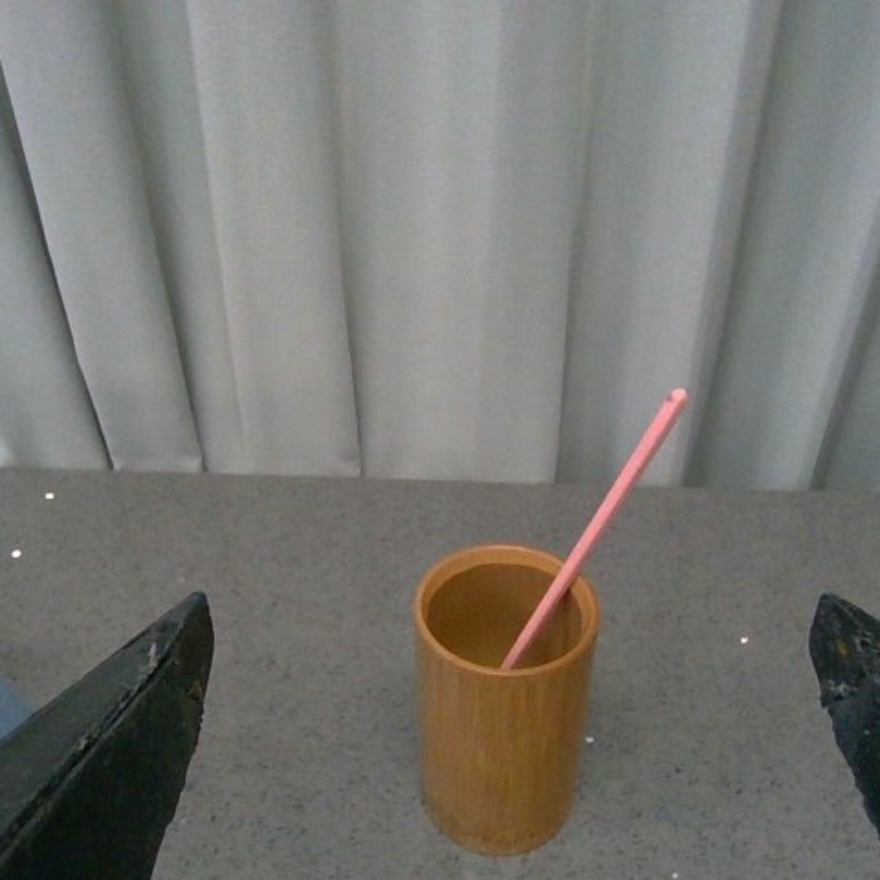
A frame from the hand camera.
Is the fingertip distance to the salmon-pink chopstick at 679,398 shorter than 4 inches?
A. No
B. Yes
A
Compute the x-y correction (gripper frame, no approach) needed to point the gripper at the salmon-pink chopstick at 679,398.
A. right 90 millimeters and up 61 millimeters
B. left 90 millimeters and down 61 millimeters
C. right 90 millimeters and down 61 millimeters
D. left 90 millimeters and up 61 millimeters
C
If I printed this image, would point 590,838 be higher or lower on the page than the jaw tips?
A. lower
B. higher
A
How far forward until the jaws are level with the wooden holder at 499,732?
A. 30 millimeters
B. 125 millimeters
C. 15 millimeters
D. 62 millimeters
B
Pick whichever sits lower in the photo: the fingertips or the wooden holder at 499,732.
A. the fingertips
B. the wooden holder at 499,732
B
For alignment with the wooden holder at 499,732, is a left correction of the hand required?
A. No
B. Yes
A
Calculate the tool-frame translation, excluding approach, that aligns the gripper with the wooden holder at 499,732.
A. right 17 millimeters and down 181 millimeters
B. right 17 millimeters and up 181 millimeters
A
